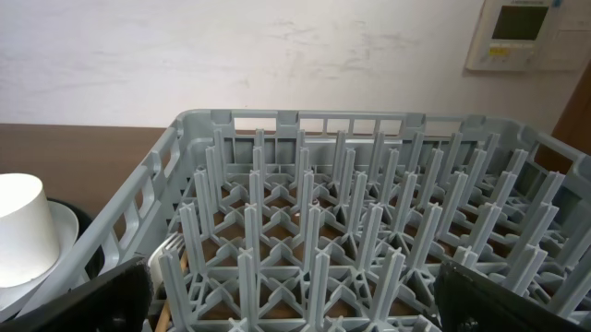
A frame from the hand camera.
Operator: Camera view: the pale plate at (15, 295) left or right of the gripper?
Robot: Left
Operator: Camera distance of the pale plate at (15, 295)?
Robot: 25.4 cm
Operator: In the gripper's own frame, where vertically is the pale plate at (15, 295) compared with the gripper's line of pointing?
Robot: Down by 13.6 cm
